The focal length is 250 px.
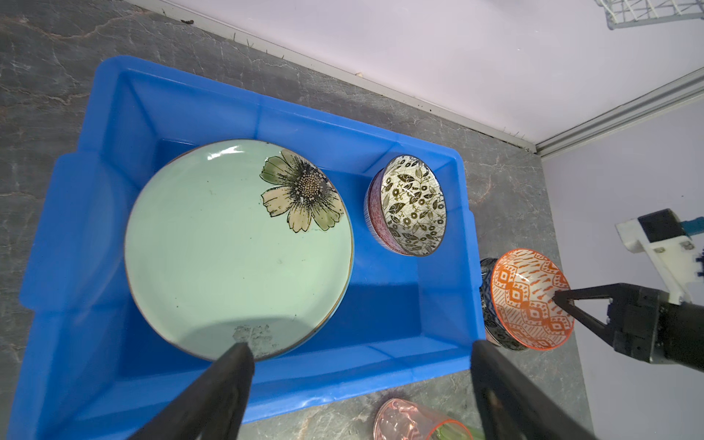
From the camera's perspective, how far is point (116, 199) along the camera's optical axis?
0.616 feet

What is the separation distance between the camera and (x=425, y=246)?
1.031ft

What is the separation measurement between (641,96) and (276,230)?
751 mm

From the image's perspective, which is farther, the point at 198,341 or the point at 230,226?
the point at 230,226

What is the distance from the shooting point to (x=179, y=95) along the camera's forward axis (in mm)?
209

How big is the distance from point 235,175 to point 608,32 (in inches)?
22.52

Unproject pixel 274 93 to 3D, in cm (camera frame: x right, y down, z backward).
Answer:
(-11.3, -15.8, -34.1)

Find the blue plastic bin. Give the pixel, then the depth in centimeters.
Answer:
[114, 114], 17.8 centimeters

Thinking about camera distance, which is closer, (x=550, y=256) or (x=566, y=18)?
(x=566, y=18)

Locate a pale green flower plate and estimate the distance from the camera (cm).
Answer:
(235,248), 24.3 cm

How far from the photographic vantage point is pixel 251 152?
260 mm

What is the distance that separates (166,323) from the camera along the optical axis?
19.8 centimetres

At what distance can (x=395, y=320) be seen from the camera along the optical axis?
341mm

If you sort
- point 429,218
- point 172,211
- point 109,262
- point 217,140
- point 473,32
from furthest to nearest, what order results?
point 473,32 → point 429,218 → point 217,140 → point 172,211 → point 109,262

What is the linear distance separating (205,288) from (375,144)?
0.22 meters

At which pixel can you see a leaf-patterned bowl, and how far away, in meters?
(413, 205), 0.355 meters

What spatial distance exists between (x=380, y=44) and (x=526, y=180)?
0.45 meters

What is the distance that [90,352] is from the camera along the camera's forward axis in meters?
0.17

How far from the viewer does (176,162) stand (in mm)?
223

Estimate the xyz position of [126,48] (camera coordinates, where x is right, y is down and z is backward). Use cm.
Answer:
(-25.4, -17.2, -27.2)
